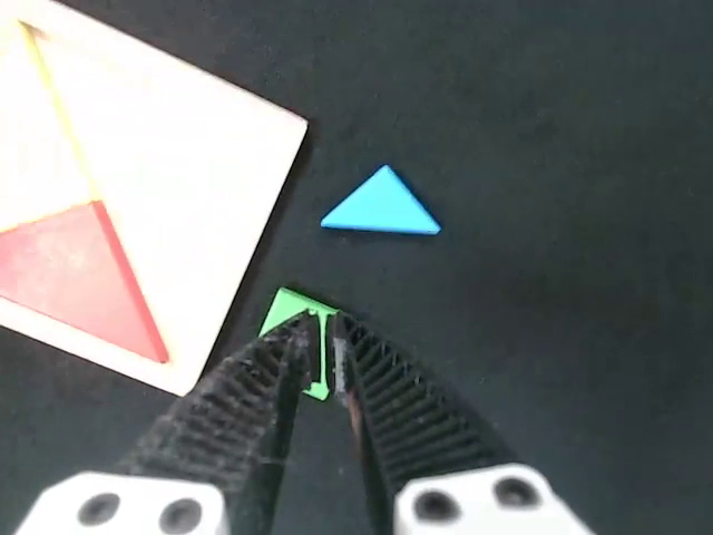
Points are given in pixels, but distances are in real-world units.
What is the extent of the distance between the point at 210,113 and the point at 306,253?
6.6 centimetres

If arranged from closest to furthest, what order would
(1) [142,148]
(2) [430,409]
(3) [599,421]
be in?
(2) [430,409] < (1) [142,148] < (3) [599,421]

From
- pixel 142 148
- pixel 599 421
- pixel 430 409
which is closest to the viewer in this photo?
pixel 430 409

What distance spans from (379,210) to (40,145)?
13.1cm

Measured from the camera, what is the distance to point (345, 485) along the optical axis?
220mm

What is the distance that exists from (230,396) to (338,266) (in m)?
0.114

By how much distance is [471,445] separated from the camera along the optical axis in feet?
0.289

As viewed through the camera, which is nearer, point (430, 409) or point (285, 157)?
point (430, 409)

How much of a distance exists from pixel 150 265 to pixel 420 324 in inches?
4.44

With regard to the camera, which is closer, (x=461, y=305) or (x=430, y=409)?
(x=430, y=409)

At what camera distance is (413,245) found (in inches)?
8.32

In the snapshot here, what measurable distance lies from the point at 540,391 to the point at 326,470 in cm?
10.1

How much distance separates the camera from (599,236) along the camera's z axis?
0.721 ft

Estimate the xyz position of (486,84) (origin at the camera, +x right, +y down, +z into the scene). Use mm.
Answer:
(49, -76, 207)

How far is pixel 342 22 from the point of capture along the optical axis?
0.652 ft

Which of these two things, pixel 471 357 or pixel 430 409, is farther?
pixel 471 357

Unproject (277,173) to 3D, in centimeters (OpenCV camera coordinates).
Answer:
(-3.6, -3.8, 20.1)

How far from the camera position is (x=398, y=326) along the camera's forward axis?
0.704 ft

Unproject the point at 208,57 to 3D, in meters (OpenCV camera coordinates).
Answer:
(-0.061, -0.081, 0.195)

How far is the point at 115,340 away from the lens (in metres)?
0.201

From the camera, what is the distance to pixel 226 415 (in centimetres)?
9.4

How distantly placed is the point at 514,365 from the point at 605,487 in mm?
76

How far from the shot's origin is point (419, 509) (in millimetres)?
75
